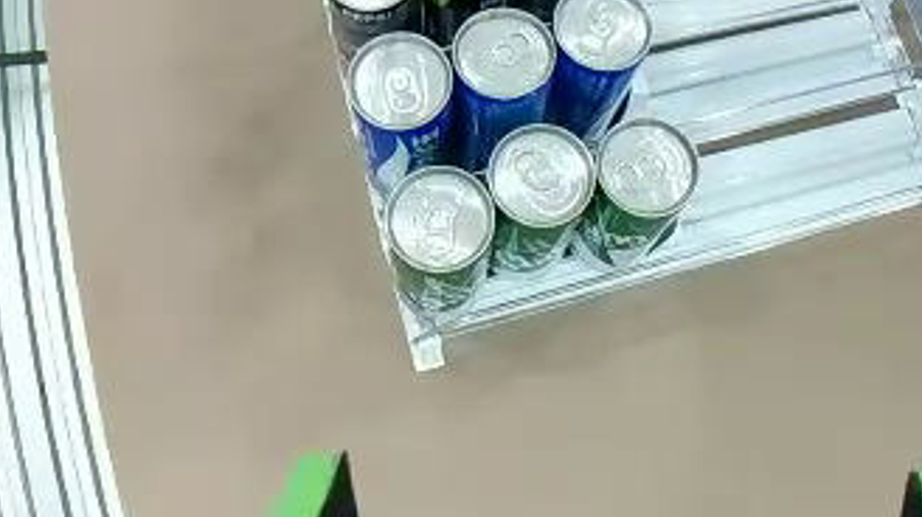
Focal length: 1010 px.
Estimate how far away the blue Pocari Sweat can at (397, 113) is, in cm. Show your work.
Physical span: about 4.7 cm
Endpoints: (355, 113), (451, 113)
Span in the image = 451 - 355 = 96 px
Distance = focal length * physical span / span in the image = 1010 * 4.7 / 96 = 49.4 cm
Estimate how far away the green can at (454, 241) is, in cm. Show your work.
Physical span: about 4.7 cm
Endpoints: (389, 241), (490, 241)
Span in the image = 490 - 389 = 101 px
Distance = focal length * physical span / span in the image = 1010 * 4.7 / 101 = 47.0 cm
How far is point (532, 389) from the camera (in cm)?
59.0
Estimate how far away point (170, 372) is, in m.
0.559
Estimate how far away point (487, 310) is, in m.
0.591
